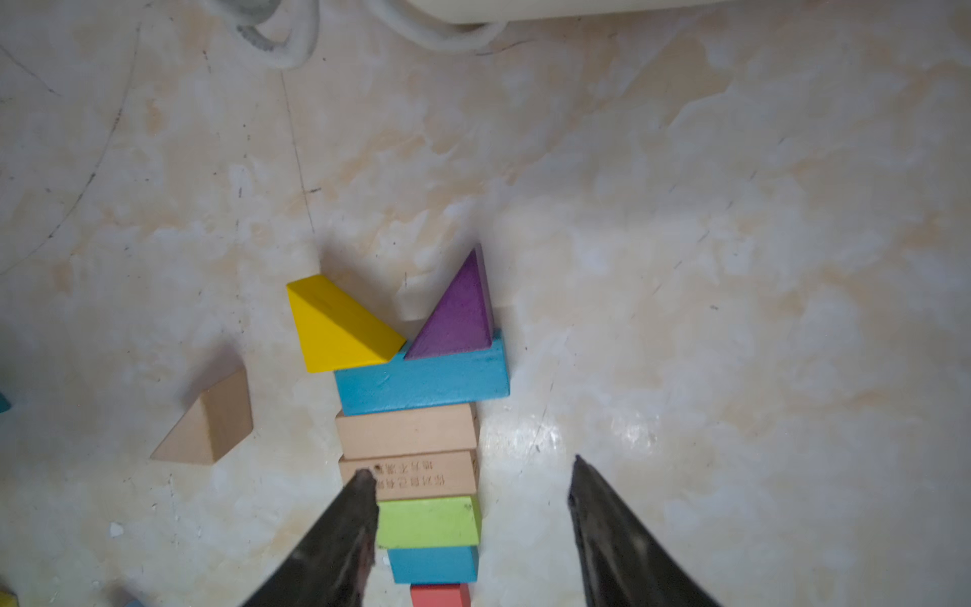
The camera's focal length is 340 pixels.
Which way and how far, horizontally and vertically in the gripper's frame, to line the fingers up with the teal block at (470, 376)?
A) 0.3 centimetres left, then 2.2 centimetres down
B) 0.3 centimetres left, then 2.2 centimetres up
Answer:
A)
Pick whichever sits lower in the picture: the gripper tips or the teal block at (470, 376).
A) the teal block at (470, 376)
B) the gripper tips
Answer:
B)
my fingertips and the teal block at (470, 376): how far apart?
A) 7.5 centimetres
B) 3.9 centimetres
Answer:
A)
